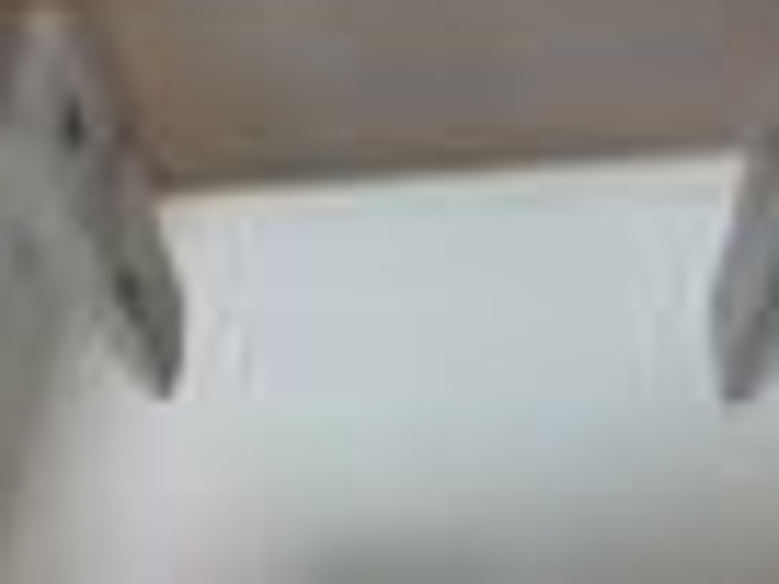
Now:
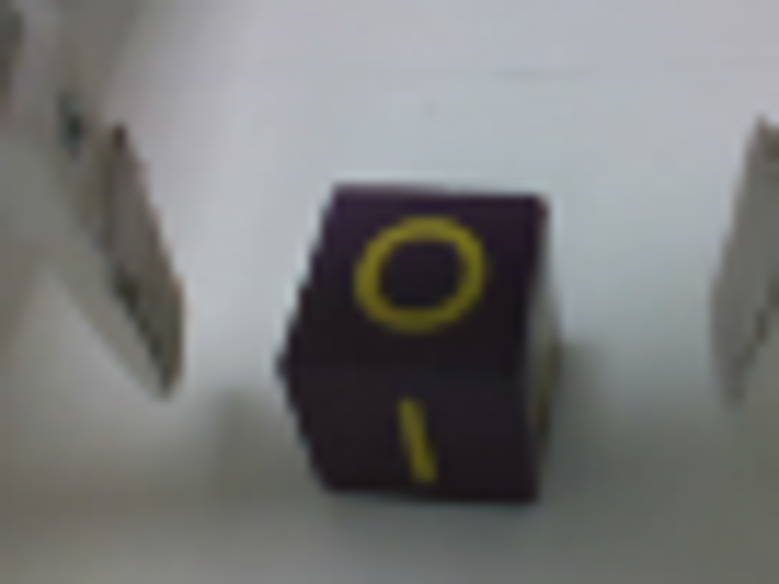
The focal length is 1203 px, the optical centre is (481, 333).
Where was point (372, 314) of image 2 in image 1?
out of view
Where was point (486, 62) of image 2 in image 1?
[399, 416]
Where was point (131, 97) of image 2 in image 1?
[48, 466]
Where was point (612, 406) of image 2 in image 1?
out of view
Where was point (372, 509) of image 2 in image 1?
out of view
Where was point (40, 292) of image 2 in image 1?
out of view
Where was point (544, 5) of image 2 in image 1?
[454, 345]
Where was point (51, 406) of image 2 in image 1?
out of view
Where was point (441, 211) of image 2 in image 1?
out of view
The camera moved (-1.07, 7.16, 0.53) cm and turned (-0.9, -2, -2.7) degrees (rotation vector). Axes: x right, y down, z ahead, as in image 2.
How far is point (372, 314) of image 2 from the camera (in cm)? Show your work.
Match in image 1: out of view, so can't triangulate
Estimated depth ≈ 17.4 cm
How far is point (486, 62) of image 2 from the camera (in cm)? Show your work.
Match in image 1: (399, 416)
Lens distortion: small
Without the rotation = (399, 416) rotated by (0.9, 2, 2.7) degrees = (438, 394)
Disparity in y = 394 − 62 = 332 px
Pixels from centre = 394 − 333 = 61 px
Depth = (focal length × move down − pixels from centre × move ahead) ÷ disparity = (1203 × 7.16 − 61 × 0.53) ÷ 332 = (8613.48 − 32.33) ÷ 332 = 8581.15 ÷ 332 = 25.8 cm
